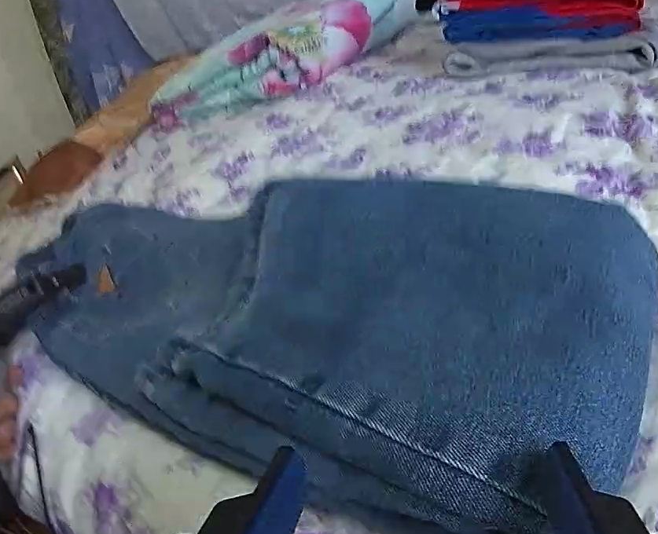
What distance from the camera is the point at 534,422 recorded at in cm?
11.7

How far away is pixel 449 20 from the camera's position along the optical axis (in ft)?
1.59

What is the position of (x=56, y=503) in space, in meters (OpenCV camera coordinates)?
(-0.169, 0.128, 0.228)

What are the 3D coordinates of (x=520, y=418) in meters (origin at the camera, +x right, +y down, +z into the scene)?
(0.052, 0.041, 0.119)

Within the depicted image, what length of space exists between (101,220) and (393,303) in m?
0.31

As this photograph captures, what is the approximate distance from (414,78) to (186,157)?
0.31m

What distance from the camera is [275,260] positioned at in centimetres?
22.3

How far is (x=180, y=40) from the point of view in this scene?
124.3 cm

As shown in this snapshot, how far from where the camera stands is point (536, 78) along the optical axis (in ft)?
1.40

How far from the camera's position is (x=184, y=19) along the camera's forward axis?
1182 millimetres

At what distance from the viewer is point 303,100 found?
0.61m

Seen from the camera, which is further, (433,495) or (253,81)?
(253,81)

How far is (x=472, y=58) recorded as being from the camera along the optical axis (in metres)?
0.50

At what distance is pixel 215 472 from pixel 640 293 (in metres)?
0.18

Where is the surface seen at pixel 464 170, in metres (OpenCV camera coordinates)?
(0.088, -0.066, 0.310)

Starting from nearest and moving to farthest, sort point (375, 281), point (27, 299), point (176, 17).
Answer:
point (375, 281) < point (27, 299) < point (176, 17)

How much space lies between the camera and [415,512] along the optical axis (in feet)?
0.39

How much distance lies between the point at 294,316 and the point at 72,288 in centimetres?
23.7

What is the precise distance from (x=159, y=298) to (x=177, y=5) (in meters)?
1.17

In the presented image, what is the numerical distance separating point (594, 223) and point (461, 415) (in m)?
0.09

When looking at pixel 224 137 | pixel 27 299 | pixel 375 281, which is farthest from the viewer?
pixel 224 137

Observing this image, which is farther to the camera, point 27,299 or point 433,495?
point 27,299
